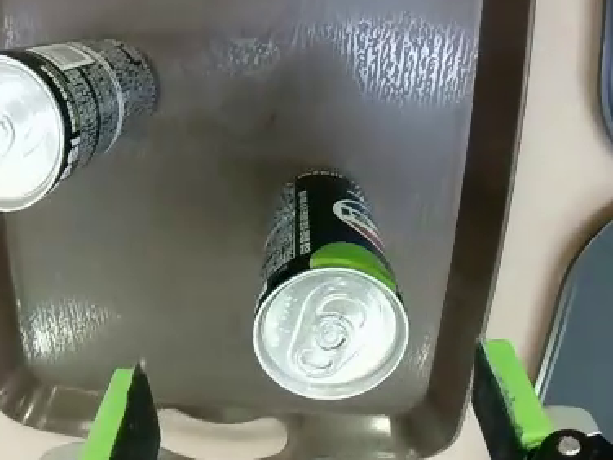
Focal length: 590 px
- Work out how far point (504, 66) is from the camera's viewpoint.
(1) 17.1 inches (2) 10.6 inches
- (2)
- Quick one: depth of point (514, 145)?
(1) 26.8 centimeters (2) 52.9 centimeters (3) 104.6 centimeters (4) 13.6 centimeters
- (1)
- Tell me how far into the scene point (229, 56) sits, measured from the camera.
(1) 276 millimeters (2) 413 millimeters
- (1)
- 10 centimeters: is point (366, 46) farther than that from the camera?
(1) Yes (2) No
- (1)
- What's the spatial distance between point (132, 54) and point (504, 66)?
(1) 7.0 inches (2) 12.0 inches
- (1)
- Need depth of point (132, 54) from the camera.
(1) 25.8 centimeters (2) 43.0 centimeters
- (1)
